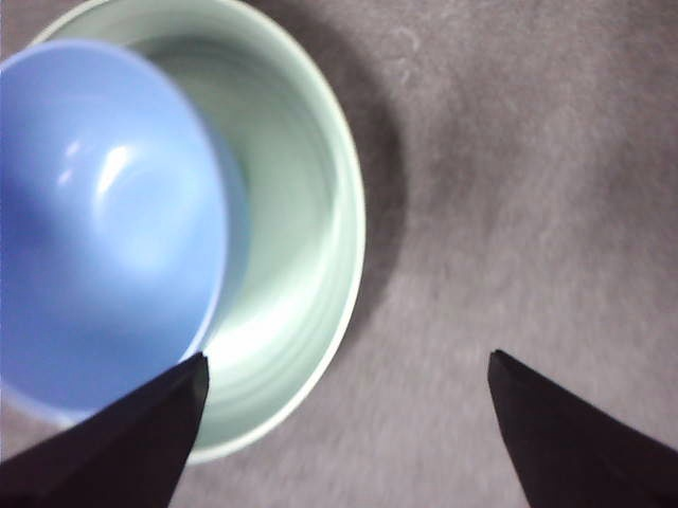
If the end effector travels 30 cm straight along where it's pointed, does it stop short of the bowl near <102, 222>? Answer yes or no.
No.
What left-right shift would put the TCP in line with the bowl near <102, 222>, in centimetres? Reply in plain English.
12.3 cm to the left to line up with the bowl near <102, 222>.
